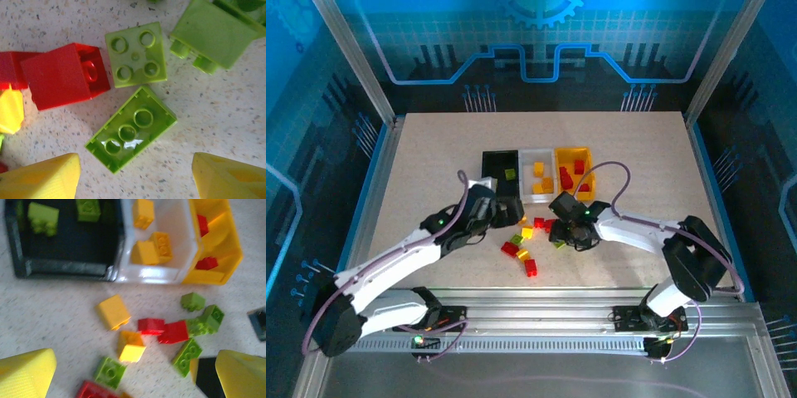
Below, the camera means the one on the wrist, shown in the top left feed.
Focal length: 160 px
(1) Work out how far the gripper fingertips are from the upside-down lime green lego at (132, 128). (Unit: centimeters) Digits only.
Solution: 2.5
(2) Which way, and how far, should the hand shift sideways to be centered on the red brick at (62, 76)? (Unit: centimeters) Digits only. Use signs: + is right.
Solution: -4.1
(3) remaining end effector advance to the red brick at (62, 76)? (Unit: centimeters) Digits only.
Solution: 1.9
